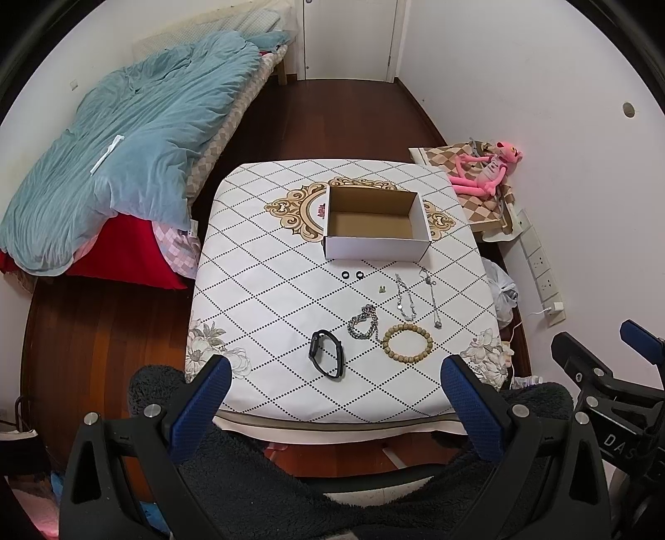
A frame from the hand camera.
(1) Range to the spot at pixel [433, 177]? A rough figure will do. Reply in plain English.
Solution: About 23 inches from the camera.
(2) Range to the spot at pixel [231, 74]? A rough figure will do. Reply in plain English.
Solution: About 28 inches from the camera.
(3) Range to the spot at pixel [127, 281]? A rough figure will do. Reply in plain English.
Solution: About 27 inches from the camera.
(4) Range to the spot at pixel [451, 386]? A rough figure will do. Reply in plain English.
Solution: About 4 inches from the camera.
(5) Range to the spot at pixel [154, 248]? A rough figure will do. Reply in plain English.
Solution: About 21 inches from the camera.
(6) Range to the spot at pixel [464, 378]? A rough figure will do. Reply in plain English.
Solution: About 3 inches from the camera.
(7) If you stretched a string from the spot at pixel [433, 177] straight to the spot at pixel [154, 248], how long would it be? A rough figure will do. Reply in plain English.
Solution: Estimated: 29 inches.
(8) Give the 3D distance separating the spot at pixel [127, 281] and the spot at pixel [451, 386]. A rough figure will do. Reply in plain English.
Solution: About 39 inches.
